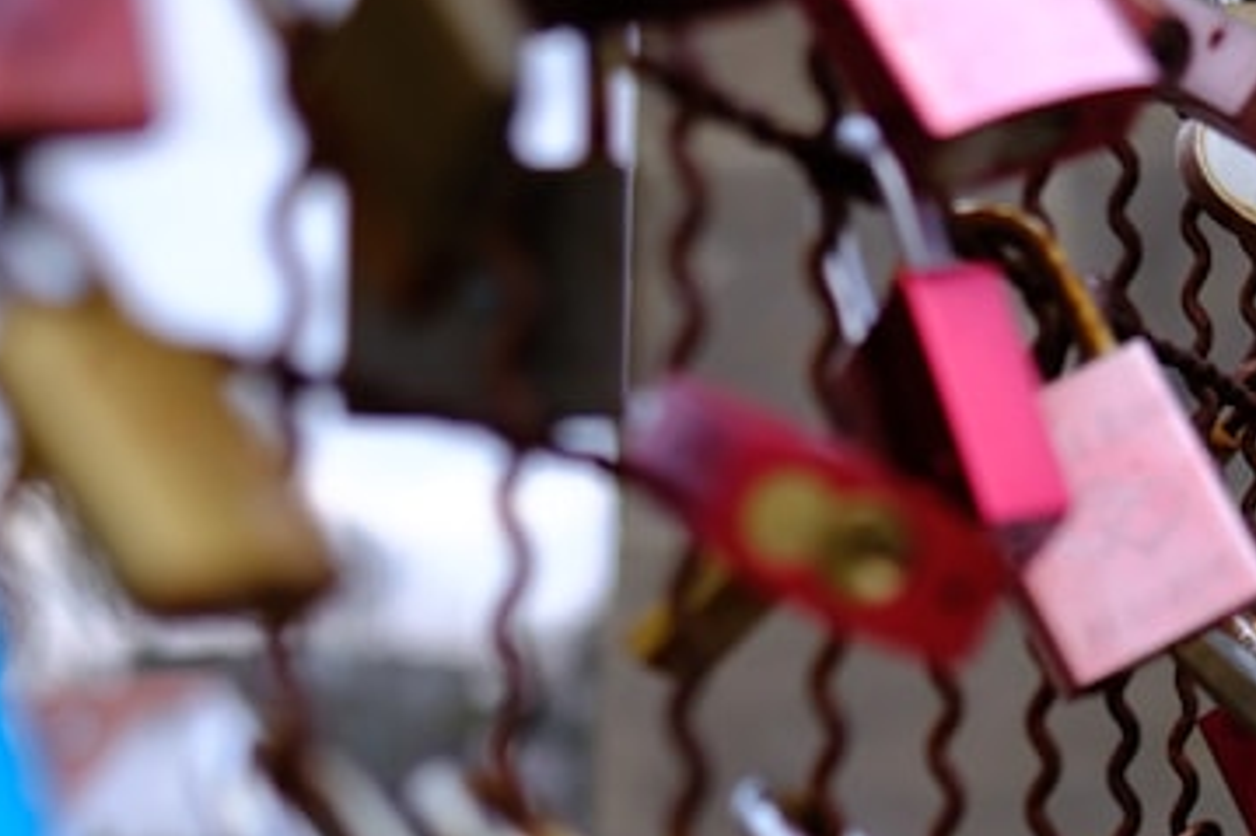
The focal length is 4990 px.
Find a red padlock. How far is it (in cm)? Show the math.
Location: (813, 519)
Endpoints: (624, 407), (984, 620)
Span in pixels = √((984 - 624)² + (620 - 407)²) = 418 px
Physical span ≈ 3.9 cm
Depth = focal length × physical span / span in pixels = 4990 × 3.9 / 418 = 46.6 cm
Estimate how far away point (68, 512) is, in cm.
42.4
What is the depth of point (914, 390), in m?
0.522
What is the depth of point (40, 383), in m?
0.419
